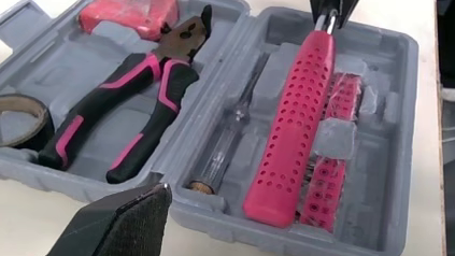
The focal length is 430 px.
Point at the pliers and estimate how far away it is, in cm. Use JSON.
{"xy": [159, 119], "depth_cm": 23.9}
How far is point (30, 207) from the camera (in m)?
0.21
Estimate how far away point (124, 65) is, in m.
0.27
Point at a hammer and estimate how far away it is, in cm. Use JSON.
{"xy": [292, 128], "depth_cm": 20.8}
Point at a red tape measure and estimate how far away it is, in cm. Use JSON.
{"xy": [130, 10], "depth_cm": 30.3}
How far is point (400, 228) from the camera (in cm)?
20.4
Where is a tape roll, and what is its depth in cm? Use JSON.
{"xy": [5, 117], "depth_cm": 23.6}
